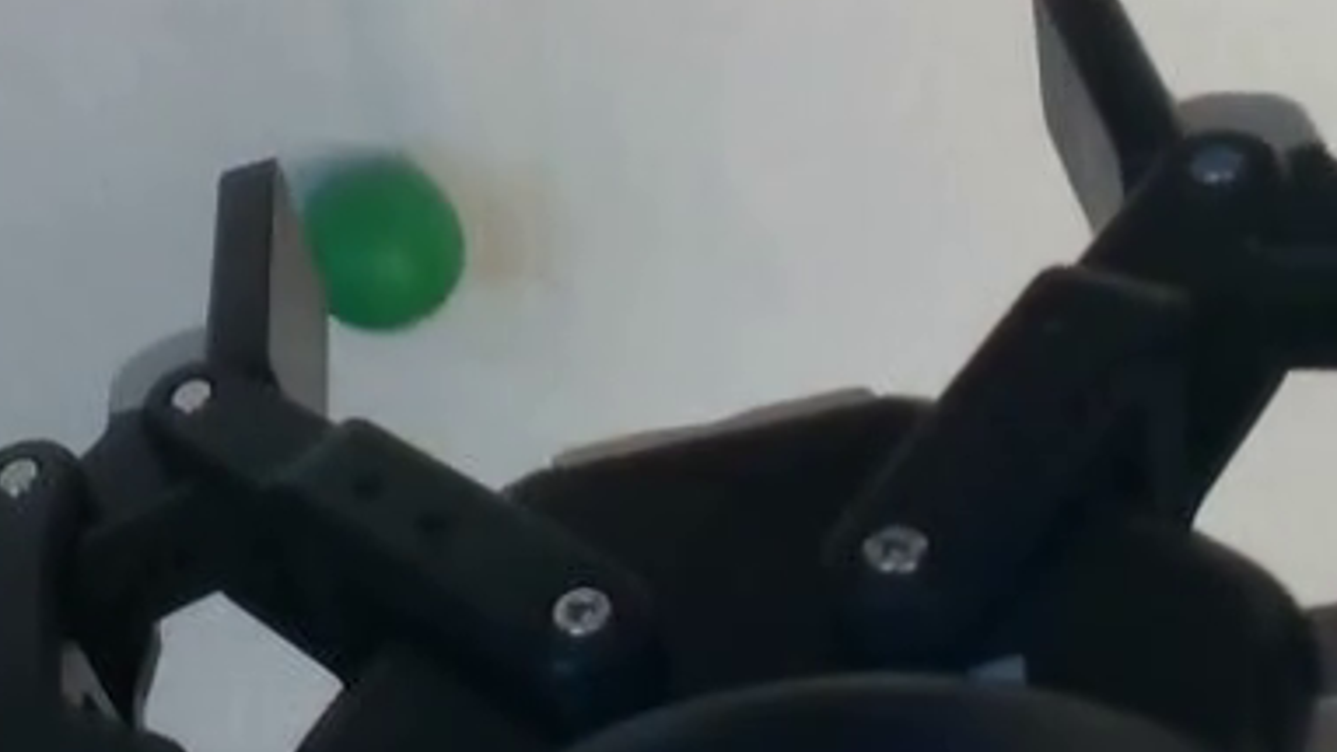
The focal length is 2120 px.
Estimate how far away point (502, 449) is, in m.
0.611
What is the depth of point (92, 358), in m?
0.597
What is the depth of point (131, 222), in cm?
56.4
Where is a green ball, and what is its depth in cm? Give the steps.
Location: (383, 229)
Edges: (364, 163), (412, 324)
Span in the image = √((412 - 364)² + (324 - 163)²) = 168 px
Actual span ≈ 4.2 cm
Distance = focal length · actual span / span in the image = 2120 · 4.2 / 168 = 53.0 cm
